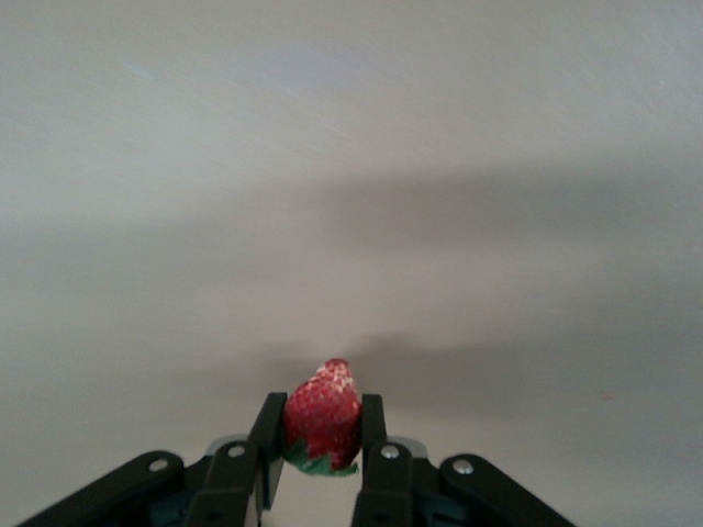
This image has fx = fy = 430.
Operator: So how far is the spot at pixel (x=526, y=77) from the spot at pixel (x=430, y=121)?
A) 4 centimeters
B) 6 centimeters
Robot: A
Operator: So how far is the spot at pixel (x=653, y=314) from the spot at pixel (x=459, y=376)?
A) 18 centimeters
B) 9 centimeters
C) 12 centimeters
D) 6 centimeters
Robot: B
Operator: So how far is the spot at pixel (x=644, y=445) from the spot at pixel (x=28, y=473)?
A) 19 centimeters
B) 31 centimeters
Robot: B
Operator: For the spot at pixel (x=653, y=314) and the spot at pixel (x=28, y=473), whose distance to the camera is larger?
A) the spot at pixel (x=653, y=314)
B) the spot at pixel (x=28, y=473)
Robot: B
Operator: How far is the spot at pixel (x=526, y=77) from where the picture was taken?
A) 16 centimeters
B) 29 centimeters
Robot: A
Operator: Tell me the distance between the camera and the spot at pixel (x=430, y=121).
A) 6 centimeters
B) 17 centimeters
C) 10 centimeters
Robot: B
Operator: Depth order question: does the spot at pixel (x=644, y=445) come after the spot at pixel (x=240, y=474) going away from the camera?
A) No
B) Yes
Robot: B
